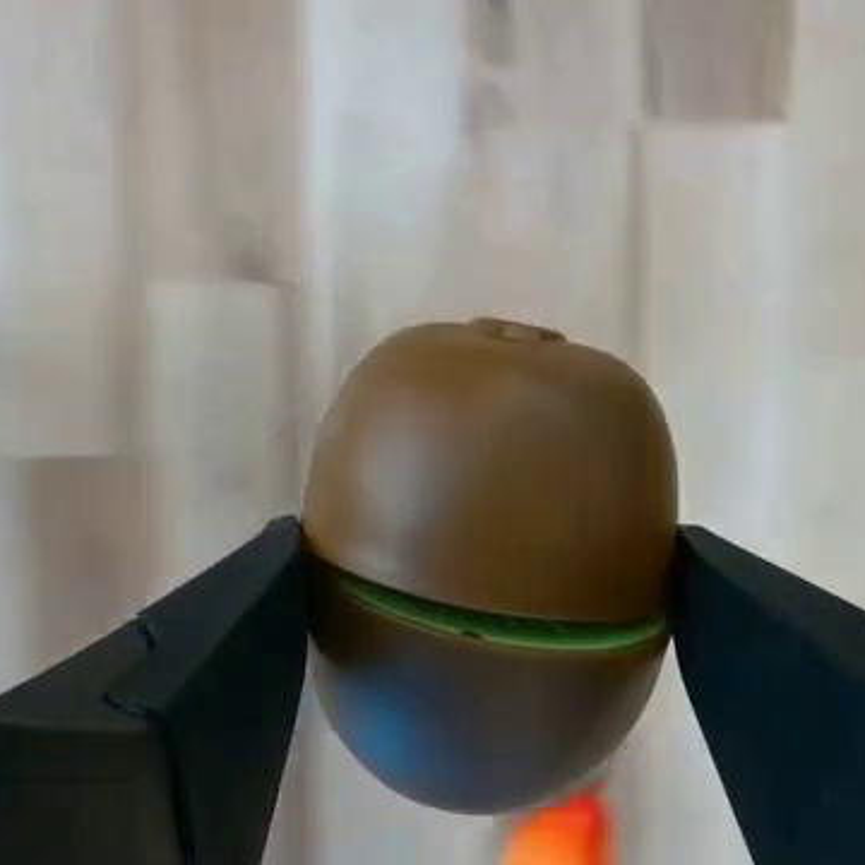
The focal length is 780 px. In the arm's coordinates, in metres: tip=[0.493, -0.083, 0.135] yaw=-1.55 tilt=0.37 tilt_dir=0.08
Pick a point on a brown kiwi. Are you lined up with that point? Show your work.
Brown kiwi: pixel (491, 503)
Where the gripper would land: (493, 575)
Gap right in the picture ≈ -0.001 m
Gap up in the picture ≈ 0.011 m
Picture right, in the arm's axes = (cos(yaw), sin(yaw)) = (cos(-1.55), sin(-1.55)) = (0.021, -1.000)
Picture up, in the arm's axes = (-sin(yaw), cos(yaw)) = (1.000, 0.021)
Move = gap right · picture right + gap up · picture up = -0.001 · (0.021, -1.000) + 0.011 · (1.000, 0.021) = (0.011, 0.001) m
Goal = tip + move = (0.493, -0.083) + (0.011, 0.001) = (0.504, -0.082) m
Distance to move = √(0.011² + 0.001²) = 0.011 m
Lined up (within 0.02 m)? 0.011 < 0.02, so yes
